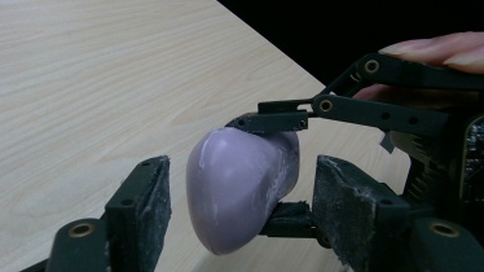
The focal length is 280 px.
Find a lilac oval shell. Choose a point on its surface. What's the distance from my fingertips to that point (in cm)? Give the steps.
Where the fingertips would meet: at (244, 174), depth ≈ 11.4 cm
Lilac oval shell: at (243, 165), depth ≈ 11.3 cm
Ahead = object depth - fingertip depth = 11.3 - 11.4 = -0.1 cm
Right of the fingertips ≈ 0.0 cm
Down from the fingertips ≈ -0.4 cm
Total distance = √(ahead² + right² + down²) = √((-0.1)² + 0.0² + (-0.4)²) = 0.4 cm
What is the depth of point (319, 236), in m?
0.14
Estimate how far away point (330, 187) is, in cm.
9.0
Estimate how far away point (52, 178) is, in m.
0.22
